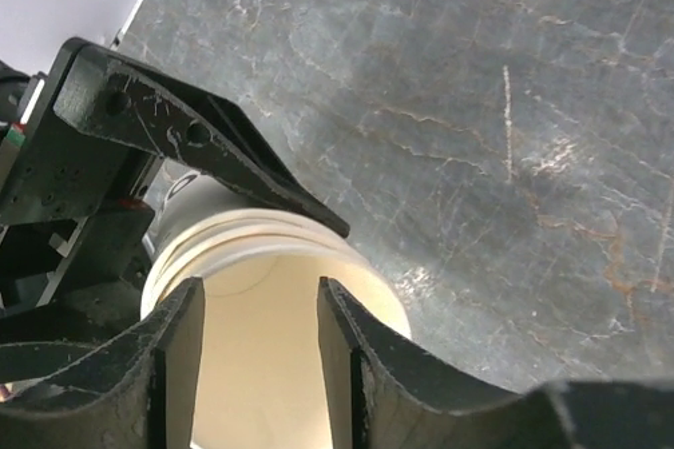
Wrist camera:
**Question:** How far does the innermost cup seen at (262, 416) lie from the point of view of this shot?
**Answer:** 0.191m.

**Question:** i need the depth for the outer cup seen at (226, 254)
**Answer:** 0.162m.

**Question:** Please say if the outer cup seen at (226, 254) is on the left or right of the tool.
**Answer:** Left.

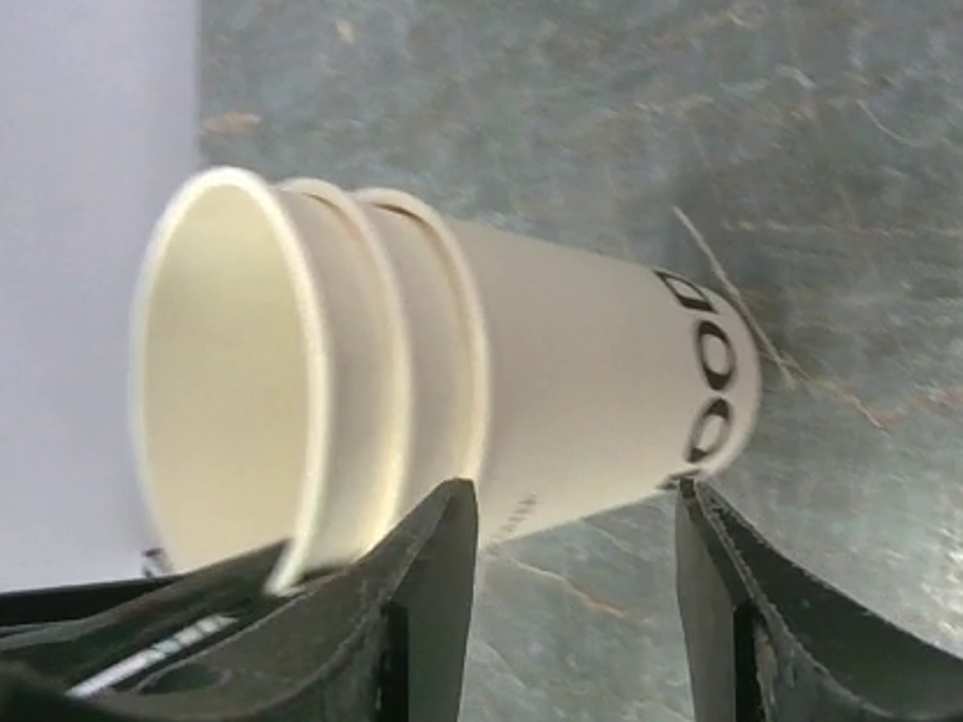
**Question:** How far does the innermost cup seen at (228, 372) lie from the point of view of this shot?
**Answer:** 0.212m.

**Question:** Please say if the innermost cup seen at (228, 372) is on the left or right of the tool.
**Answer:** Left.

